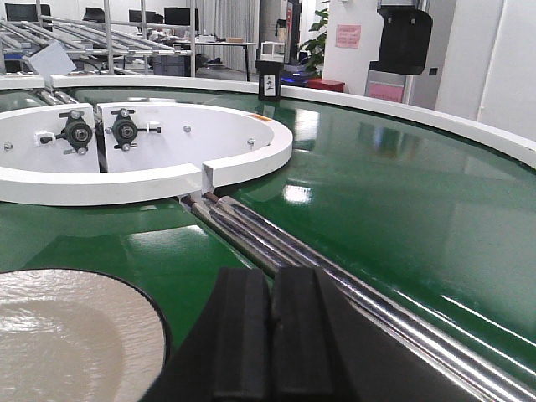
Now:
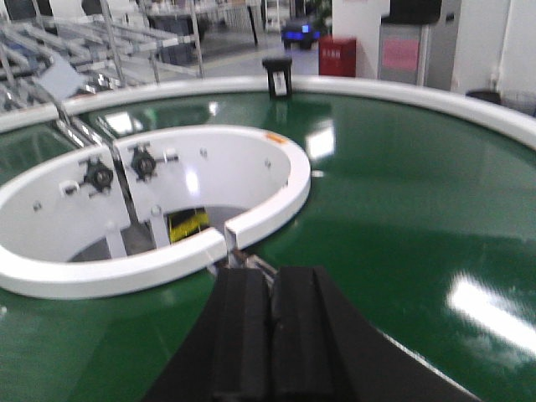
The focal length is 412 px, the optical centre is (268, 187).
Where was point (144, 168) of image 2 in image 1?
[125, 135]
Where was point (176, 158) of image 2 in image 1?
[158, 130]
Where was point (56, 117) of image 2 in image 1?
[42, 86]
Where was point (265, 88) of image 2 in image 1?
[255, 90]
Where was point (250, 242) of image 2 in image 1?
[226, 184]
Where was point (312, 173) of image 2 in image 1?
[294, 148]
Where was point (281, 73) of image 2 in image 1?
[272, 77]
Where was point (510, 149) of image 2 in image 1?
[485, 153]
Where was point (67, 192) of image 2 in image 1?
[42, 140]
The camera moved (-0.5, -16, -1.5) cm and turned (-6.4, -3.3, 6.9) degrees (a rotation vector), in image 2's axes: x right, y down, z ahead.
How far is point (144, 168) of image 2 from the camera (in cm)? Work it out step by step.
Same point in image 1: (125, 135)
Lens distortion: small
With the camera's turn undone = (125, 135) rotated by (6.4, 3.3, -6.9) degrees = (141, 105)
Parallax in y = 105 − 168 = -63 px
Pixels from centre = 105 − 187 = -82 px
Depth = (focal length × move down − pixels from centre × move ahead) / parallax = (412 × (-16) − (-82) × (-1.5)) / (-63) = (-6592 − 123) / (-63) = -6715 / (-63) = 106.6 cm
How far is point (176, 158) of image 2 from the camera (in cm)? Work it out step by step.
Same point in image 1: (158, 130)
Lens distortion: small
With the camera's turn undone = (158, 130) rotated by (6.4, 3.3, -6.9) degrees = (172, 96)
Parallax in y = 96 − 158 = -62 px
Pixels from centre = 96 − 187 = -91 px
Depth = (focal length × move down − pixels from centre × move ahead) / parallax = (412 × (-16) − (-91) × (-1.5)) / (-62) = (-6592 − 136.5) / (-62) = -6728.5 / (-62) = 108.5 cm
